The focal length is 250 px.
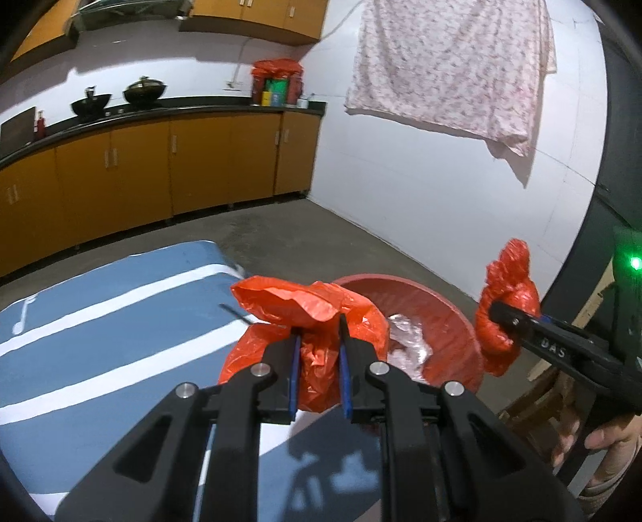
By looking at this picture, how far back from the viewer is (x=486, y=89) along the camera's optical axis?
800mm

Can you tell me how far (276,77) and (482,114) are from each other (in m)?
1.586

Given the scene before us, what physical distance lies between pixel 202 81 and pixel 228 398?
2203mm

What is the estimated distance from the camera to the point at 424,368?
40.6cm

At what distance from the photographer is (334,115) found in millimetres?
1642

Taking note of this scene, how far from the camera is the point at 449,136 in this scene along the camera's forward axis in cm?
108.5

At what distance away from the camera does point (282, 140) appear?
1637 millimetres

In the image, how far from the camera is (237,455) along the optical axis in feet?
0.137

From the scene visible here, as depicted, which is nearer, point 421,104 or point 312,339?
point 312,339

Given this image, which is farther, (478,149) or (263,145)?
(263,145)

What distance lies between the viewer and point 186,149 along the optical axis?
1.235 m

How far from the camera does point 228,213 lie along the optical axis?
5.480 ft

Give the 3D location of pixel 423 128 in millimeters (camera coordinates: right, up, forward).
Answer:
(601, 779, 1181)

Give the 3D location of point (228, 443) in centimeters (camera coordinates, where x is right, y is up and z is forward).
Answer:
(-2.2, -4.3, 4.4)

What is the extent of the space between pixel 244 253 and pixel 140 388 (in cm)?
115.9

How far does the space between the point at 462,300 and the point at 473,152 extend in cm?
82.4

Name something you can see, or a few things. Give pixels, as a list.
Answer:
- counter (180,106)
- bed (100,321)
